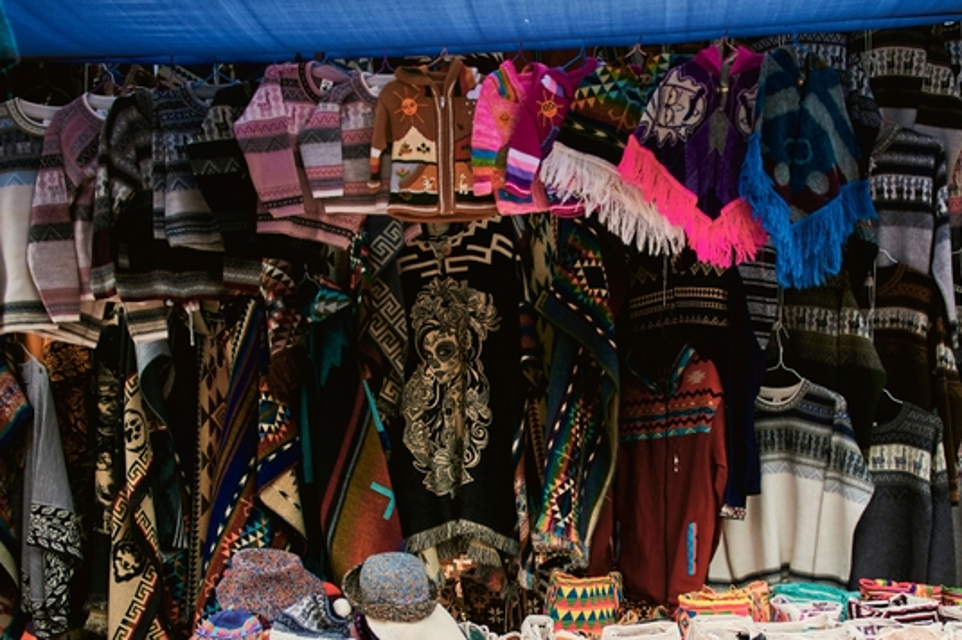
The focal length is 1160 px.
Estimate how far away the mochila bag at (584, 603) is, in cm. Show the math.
Edge pixels: (546, 603), (620, 603)
Real span ≈ 23.2 cm
Span in the image = 620 - 546 = 74 px
Depth = focal length × real span / span in the image = 1160 × 23.2 / 74 = 363.7 cm
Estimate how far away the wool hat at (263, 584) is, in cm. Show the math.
Edge pixels: (214, 590), (325, 590)
Real span ≈ 32.3 cm
Span in the image = 325 - 214 = 111 px
Depth = focal length × real span / span in the image = 1160 × 32.3 / 111 = 337.5 cm
